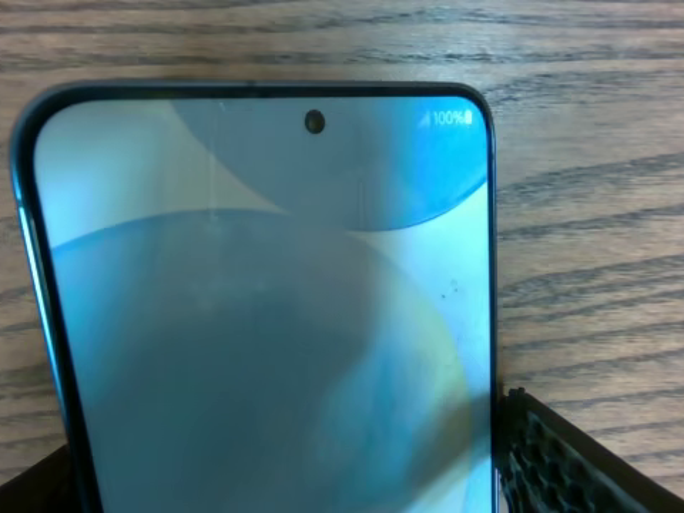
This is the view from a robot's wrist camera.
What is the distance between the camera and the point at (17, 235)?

Close to 3.7 inches.

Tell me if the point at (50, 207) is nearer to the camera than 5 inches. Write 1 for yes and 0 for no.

1

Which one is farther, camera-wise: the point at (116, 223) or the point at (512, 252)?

The point at (512, 252), I'd say.

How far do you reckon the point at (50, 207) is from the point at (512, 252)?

Close to 3.3 inches.

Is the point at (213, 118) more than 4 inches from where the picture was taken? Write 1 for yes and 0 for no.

0

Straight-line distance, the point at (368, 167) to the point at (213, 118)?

They're about 1.0 inches apart.

